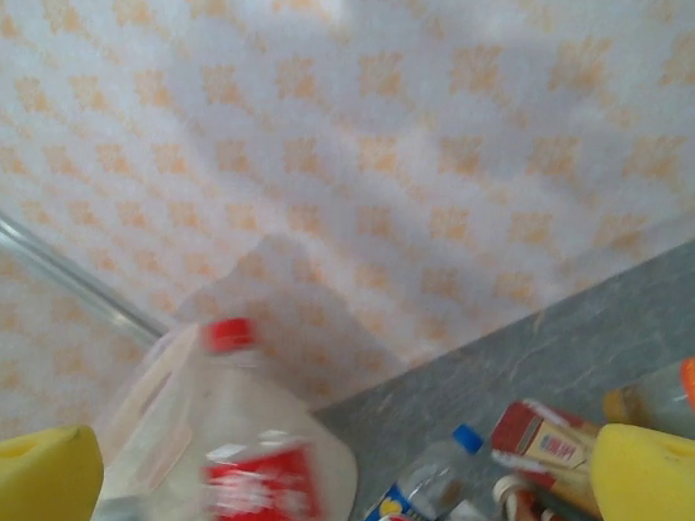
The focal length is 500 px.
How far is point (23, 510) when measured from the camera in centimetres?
7.2

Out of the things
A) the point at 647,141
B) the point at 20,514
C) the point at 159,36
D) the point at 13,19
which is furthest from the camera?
the point at 13,19

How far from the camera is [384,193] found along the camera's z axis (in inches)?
23.72

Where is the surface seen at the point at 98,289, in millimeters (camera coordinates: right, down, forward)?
(-442, 52, 871)

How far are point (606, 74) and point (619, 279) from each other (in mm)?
229

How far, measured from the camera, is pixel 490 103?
1.645ft

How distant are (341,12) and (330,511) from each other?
57.8 centimetres

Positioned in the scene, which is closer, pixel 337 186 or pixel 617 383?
pixel 617 383

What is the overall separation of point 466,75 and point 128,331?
2.361 ft

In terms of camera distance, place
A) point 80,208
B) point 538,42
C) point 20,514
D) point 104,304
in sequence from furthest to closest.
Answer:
point 104,304 → point 80,208 → point 538,42 → point 20,514

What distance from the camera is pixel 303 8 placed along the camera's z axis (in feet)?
1.607

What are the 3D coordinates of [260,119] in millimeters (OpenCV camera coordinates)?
(-102, -166, 583)

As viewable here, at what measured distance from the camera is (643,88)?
0.456 meters

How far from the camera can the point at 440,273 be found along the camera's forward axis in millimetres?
657

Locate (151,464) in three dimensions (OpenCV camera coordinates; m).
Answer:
(-0.208, 0.217, 0.520)

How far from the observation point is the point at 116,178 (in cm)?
70.5

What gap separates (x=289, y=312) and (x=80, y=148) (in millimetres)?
384

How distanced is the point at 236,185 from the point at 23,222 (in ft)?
1.434

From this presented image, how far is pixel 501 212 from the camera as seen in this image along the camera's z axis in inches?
22.70

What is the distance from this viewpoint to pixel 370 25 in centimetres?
48.4

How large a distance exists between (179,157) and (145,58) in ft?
0.419

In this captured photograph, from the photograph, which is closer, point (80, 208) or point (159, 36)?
point (159, 36)

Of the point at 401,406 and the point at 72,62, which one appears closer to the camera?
the point at 72,62
